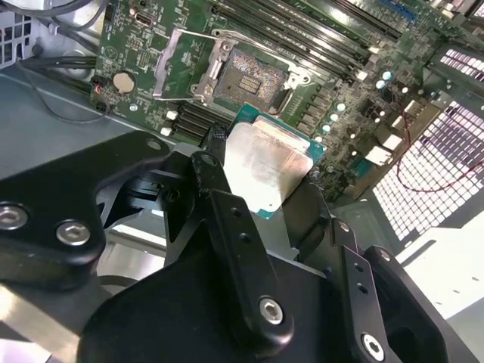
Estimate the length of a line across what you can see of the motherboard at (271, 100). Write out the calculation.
Physical size ~ 33.5 cm
Edge pixels: (93, 100), (429, 100)
Size in pixels = 429 - 93 = 336 px
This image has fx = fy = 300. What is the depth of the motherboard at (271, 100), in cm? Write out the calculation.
Depth = focal length * physical size / size in pixels = 300 * 33.5 / 336 = 29.9 cm
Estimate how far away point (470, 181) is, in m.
0.222
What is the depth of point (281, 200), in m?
0.146
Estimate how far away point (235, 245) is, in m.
0.073
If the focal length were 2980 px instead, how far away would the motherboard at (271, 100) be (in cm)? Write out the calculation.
Depth = focal length * physical size / size in pixels = 2980 * 33.5 / 336 = 297.1 cm
